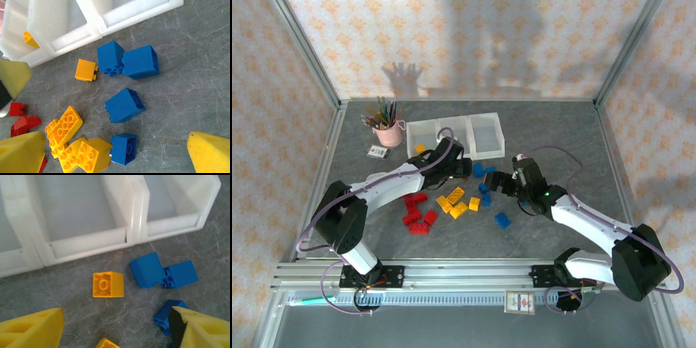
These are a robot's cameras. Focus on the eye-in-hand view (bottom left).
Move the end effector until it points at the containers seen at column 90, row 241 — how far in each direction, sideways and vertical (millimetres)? 30 mm to the left, then 21 mm up
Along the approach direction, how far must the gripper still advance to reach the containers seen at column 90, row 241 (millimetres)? around 92 mm
